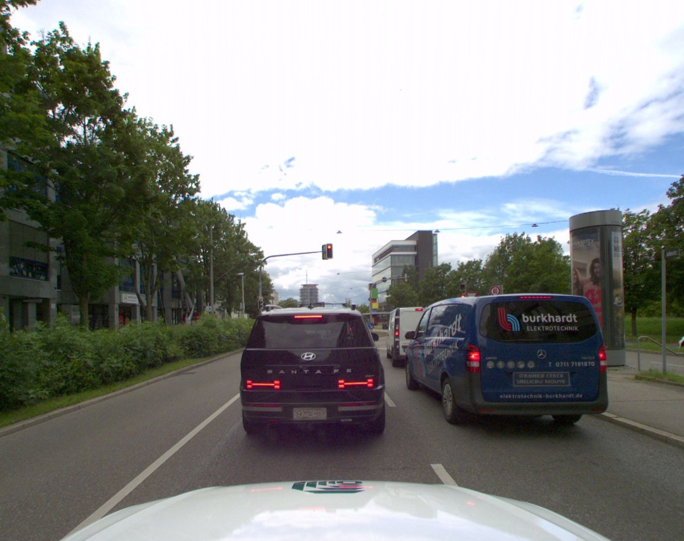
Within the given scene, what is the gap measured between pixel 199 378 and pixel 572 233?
12642 mm

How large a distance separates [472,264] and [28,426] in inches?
2376

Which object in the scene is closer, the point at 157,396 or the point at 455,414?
the point at 455,414

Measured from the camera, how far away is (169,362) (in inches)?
596

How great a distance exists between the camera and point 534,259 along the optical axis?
4540 cm

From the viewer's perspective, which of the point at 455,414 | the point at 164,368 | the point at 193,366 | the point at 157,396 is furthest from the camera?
the point at 193,366

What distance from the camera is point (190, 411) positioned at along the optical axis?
716 centimetres

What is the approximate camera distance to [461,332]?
596 cm

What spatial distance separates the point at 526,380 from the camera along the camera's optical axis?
5467mm

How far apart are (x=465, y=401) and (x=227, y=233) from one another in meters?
44.7

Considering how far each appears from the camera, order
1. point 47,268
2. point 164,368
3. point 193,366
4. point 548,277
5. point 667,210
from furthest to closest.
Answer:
point 548,277 → point 667,210 → point 47,268 → point 193,366 → point 164,368

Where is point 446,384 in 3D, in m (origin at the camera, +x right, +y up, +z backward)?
(1.56, -1.71, -6.41)

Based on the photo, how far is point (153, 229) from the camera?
2758 centimetres

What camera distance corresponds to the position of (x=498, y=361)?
18.1ft

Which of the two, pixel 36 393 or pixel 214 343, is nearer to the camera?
pixel 36 393

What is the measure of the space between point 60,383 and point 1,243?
15782 mm

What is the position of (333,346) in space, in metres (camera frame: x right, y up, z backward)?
(-0.11, -0.89, -4.96)

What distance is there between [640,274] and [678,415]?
33121mm

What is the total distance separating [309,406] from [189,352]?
43.9 feet

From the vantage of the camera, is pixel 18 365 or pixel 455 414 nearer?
pixel 455 414

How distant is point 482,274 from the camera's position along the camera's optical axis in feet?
193

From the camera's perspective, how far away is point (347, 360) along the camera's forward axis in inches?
194

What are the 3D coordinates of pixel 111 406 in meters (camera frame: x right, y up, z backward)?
(-4.63, -2.69, -8.13)
